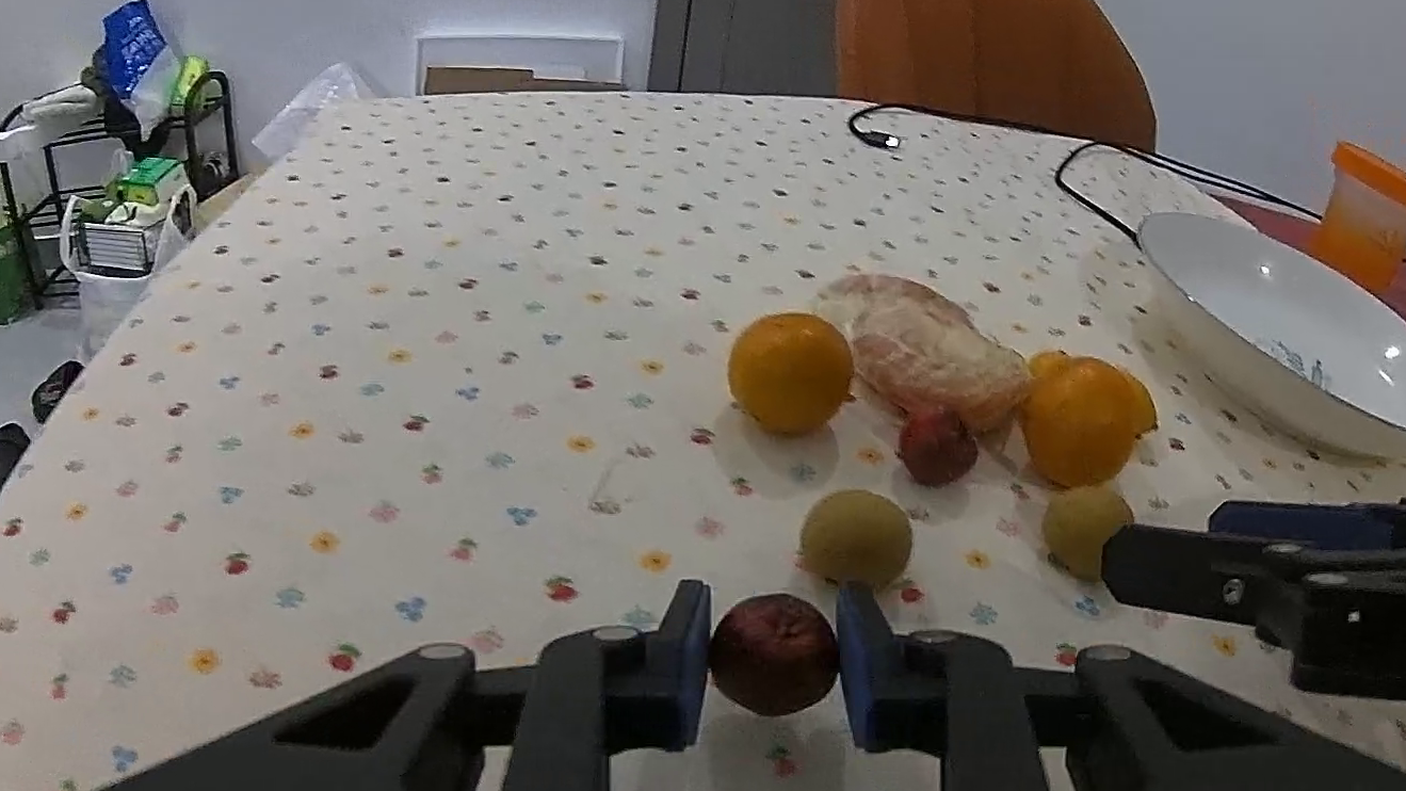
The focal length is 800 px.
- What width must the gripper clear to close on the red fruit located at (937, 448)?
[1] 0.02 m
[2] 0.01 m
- [1]
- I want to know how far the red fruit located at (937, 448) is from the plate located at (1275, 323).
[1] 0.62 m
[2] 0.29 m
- [2]
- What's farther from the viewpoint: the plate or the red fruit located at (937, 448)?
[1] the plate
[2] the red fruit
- [1]
